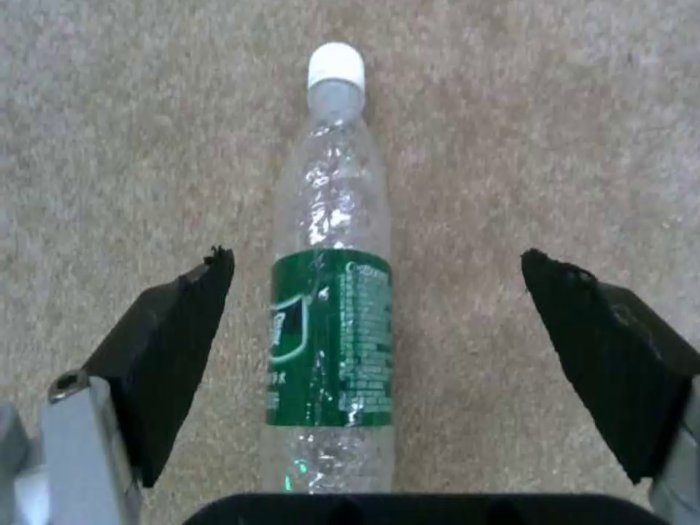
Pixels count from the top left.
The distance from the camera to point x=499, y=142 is 23cm.
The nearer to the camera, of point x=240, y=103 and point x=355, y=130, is point x=355, y=130.
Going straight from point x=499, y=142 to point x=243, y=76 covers 17cm.
